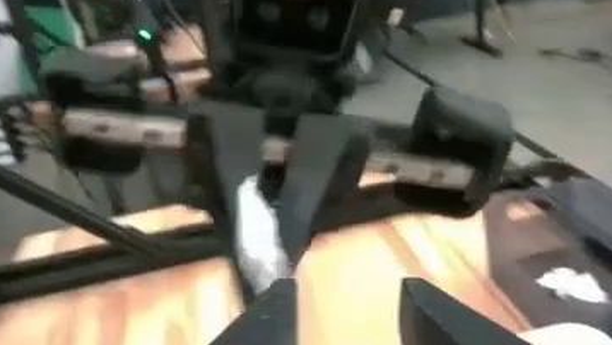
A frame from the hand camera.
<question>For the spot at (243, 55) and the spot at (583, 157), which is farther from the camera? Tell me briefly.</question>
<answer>Probably the spot at (583, 157).</answer>
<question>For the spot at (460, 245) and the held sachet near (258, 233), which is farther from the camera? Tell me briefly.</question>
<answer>Probably the spot at (460, 245).</answer>
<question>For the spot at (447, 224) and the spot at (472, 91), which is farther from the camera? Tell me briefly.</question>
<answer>Probably the spot at (472, 91).</answer>
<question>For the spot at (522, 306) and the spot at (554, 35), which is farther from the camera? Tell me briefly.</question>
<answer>Probably the spot at (554, 35).</answer>
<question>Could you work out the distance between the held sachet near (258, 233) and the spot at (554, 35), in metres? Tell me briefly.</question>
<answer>Around 4.852m.</answer>
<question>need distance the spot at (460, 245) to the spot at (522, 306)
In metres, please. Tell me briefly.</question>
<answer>About 0.128m, straight-line.</answer>
